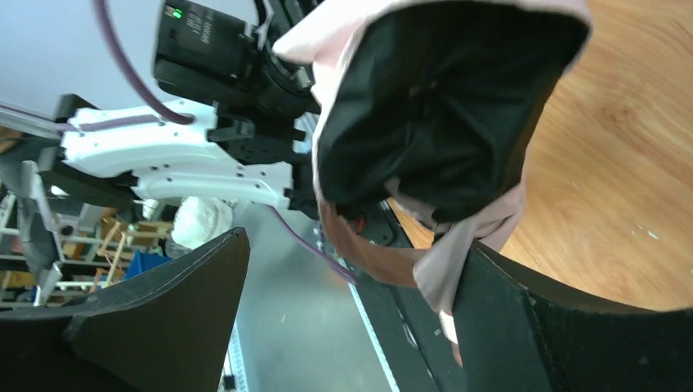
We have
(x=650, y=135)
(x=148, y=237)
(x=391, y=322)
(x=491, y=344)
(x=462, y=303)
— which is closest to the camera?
(x=491, y=344)

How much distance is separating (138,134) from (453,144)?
0.35m

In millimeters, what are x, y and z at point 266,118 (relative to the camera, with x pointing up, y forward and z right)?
(63, 295, -65)

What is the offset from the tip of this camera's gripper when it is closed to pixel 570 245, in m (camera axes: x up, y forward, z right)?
(-0.035, 0.209, 0.240)

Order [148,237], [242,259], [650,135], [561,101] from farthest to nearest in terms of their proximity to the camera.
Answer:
[148,237] → [561,101] → [650,135] → [242,259]

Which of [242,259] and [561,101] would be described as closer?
[242,259]

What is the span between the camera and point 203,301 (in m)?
0.10

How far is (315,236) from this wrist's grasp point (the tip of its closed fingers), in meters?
0.51

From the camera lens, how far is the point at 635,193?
12.95 inches

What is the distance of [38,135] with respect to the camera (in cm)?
60.6

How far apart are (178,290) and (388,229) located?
44.7 centimetres

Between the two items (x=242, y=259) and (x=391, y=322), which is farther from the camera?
(x=391, y=322)

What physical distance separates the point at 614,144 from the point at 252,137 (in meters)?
0.35

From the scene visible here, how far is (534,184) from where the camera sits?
396 millimetres

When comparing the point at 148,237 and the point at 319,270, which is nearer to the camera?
the point at 319,270

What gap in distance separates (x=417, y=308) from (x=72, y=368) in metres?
0.45

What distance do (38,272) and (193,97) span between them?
51.5cm

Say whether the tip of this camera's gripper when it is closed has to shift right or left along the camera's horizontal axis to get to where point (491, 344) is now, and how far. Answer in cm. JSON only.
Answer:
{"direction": "right", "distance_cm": 4.6}

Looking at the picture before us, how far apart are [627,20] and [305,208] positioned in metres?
0.42

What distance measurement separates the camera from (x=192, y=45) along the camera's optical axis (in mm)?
222

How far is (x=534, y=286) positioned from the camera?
0.08m

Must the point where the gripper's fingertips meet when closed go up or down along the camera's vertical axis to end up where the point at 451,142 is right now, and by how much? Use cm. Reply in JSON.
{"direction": "up", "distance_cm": 3.1}

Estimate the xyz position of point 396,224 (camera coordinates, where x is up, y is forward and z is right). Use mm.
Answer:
(-45, 522, 80)

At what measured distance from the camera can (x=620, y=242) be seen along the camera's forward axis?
32.9cm

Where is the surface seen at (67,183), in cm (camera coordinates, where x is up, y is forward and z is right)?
(1.2, 37.7, -30.0)

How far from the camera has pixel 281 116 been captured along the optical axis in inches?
11.32

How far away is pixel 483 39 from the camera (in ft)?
0.26
